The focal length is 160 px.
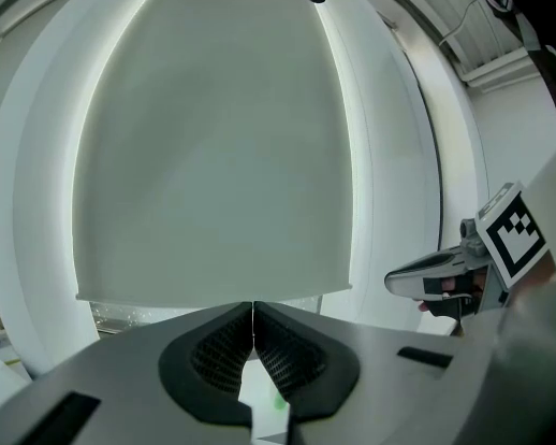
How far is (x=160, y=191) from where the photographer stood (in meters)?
0.30

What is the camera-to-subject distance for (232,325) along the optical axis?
7.8 cm

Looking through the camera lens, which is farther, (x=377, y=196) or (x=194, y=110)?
(x=377, y=196)

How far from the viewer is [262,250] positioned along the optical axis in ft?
1.29

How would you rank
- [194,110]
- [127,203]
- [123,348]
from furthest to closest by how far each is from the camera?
[194,110] → [127,203] → [123,348]

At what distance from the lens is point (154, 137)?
0.28 meters

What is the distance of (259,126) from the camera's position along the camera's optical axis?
1.213ft

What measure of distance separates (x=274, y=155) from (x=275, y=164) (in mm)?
25

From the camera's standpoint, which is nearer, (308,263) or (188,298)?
(188,298)

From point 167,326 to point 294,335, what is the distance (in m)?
0.06

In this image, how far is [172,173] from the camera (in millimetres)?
307

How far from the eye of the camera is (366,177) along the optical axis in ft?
1.51

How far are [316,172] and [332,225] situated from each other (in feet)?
0.50

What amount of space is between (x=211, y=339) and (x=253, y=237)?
322 millimetres

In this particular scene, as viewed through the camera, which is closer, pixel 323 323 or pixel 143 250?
pixel 323 323

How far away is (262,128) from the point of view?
1.223 ft

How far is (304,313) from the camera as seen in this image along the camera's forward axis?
0.09m

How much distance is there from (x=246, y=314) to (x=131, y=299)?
41.3cm

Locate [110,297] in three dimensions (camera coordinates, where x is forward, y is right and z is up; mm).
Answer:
(259, -421, -195)

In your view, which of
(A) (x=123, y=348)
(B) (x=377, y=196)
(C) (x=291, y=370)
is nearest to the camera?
(A) (x=123, y=348)

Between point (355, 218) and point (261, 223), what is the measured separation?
0.30 meters

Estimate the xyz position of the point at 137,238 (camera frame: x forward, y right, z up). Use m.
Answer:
(0.287, -0.317, -0.036)

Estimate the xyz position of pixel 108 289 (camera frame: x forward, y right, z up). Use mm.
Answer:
(258, -419, -173)
